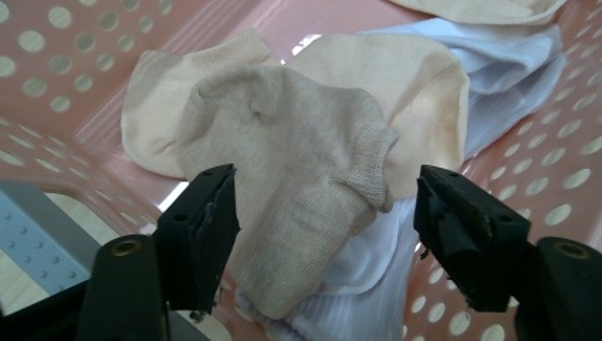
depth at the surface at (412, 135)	15.0 cm
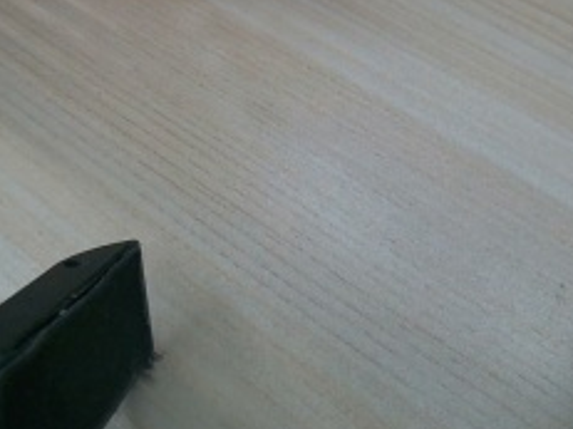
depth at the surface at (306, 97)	12.7 cm
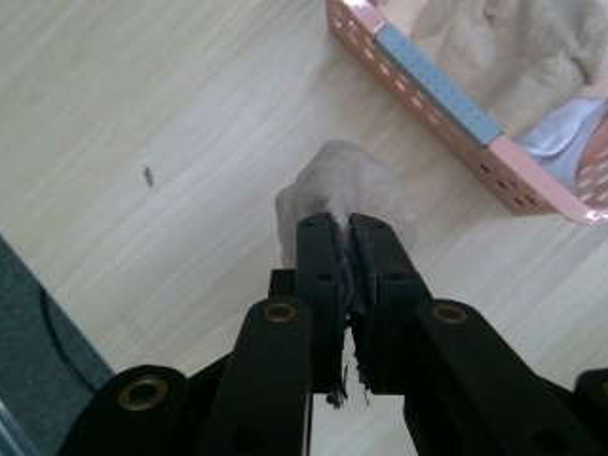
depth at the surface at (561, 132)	26.2 cm
